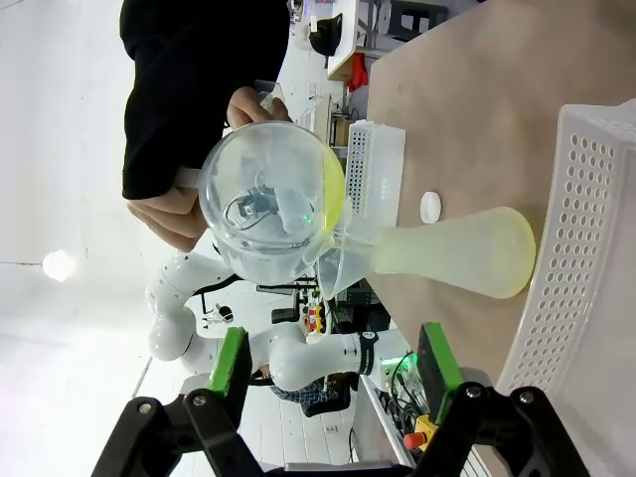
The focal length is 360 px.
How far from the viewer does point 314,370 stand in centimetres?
89.4

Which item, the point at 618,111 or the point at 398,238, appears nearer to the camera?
the point at 618,111

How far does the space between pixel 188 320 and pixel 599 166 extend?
896 millimetres

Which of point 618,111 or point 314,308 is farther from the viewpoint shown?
point 314,308

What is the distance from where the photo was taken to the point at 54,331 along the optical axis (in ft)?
11.545

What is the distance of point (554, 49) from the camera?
281 mm

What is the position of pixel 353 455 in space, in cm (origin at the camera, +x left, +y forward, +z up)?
(-13.2, 127.6, -85.1)

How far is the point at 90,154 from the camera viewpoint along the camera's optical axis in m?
3.885

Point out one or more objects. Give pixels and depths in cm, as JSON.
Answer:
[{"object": "flask", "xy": [457, 249], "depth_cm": 33.6}]

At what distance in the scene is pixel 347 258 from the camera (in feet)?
0.983

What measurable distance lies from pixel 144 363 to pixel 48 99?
11.926ft

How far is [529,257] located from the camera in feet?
1.086

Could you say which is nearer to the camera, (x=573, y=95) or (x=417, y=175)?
(x=573, y=95)

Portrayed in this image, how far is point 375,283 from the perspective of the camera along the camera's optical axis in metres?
0.891

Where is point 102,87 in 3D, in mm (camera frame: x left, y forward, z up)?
(2765, 3677, 1990)

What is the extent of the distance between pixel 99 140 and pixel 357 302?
3.877m

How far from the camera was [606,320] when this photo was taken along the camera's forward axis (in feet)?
0.772

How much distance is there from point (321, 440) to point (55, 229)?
433.2 cm
